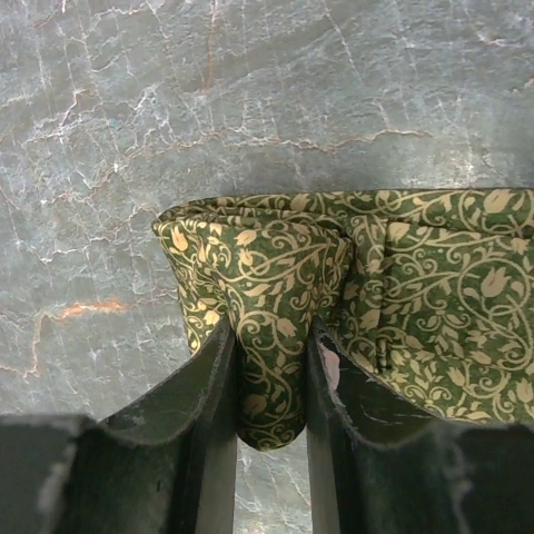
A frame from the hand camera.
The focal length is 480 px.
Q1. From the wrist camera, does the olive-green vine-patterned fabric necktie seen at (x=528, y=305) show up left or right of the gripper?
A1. Right.

